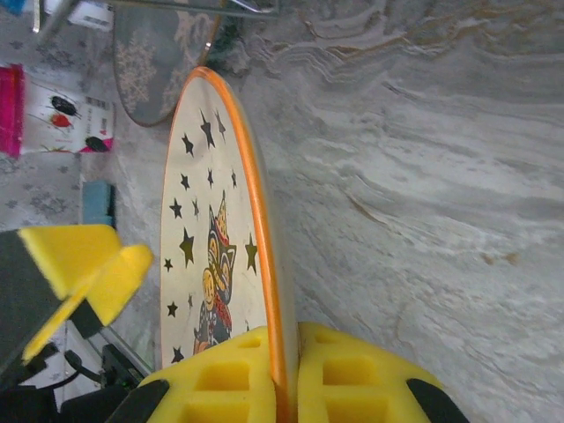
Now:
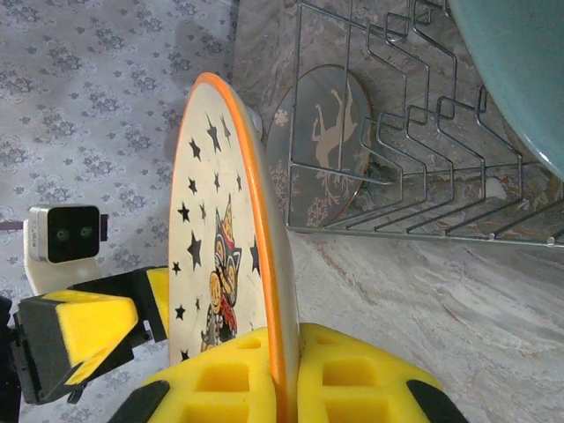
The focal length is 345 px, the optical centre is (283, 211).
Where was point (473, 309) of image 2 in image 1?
[399, 192]
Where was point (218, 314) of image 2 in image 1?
moved
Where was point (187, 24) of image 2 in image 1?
out of view
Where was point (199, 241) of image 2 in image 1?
moved
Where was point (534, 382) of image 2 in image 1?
[509, 312]
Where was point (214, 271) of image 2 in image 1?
moved
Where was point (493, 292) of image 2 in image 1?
[434, 151]
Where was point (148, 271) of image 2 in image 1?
moved
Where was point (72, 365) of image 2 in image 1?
moved
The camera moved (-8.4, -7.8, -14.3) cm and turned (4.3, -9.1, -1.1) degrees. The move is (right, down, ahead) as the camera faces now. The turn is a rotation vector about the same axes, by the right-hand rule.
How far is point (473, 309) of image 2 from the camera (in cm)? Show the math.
In image 1: (399, 192)
Lens distortion: small
With the camera's turn undone = (399, 192) rotated by (-4.3, 9.1, 1.1) degrees = (464, 220)
Shift in y = 220 − 309 = -89 px
Pixels from centre = 220 − 211 = 9 px
Depth = (focal length × move down − pixels from centre × move ahead) ÷ shift = (345 × (-7.8) − 9 × (-14.3)) ÷ (-89) = (-2691 − (-128.7)) ÷ (-89) = -2562.3 ÷ (-89) = 28.8 cm
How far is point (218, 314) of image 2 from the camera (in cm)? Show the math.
In image 1: it moved, so can't triangulate
Estimated depth ≈ 17.9 cm
